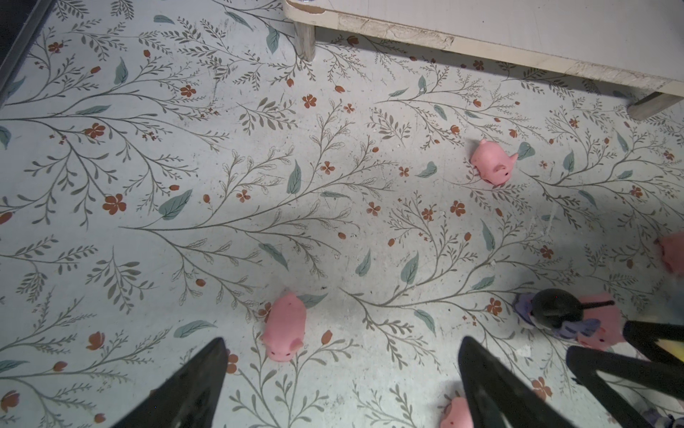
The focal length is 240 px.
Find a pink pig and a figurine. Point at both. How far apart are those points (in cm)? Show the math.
Pink pig: pixel (283, 335), depth ≈ 18.0 cm
Figurine: pixel (454, 407), depth ≈ 19.4 cm
Offset in the image plane ≈ 14.9 cm
Depth offset = 19.4 - 18.0 = 1.4 cm
Total distance = √(offset in the image plane² + depth offset²) = √(14.9² + 1.4²) = 15.0 cm
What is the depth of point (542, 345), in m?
0.229
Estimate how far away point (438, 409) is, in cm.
20.2
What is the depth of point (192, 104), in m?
0.251
